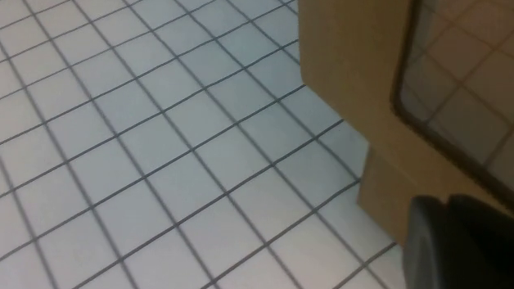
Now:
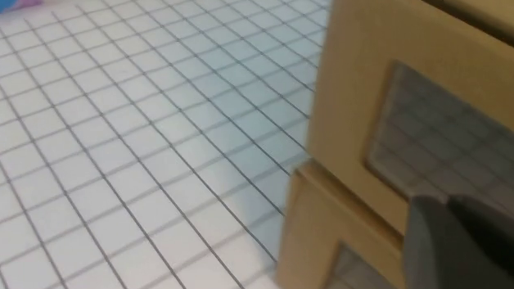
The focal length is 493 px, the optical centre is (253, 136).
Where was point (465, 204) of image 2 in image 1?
on the gripper
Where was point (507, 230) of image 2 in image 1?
on the gripper
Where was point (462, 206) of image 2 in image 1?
on the gripper
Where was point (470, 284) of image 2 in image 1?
on the gripper
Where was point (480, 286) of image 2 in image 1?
on the gripper
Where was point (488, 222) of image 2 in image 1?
on the gripper
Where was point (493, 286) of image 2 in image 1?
on the gripper
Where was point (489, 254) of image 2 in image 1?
on the gripper
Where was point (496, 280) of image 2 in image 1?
on the gripper
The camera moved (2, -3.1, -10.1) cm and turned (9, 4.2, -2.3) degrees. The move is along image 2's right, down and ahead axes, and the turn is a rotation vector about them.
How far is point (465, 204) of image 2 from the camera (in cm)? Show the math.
Match in image 1: it moves with the camera, so can't triangulate
Depth ≈ 10.8 cm
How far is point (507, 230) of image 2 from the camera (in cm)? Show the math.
Match in image 1: it moves with the camera, so can't triangulate
Depth ≈ 9.5 cm
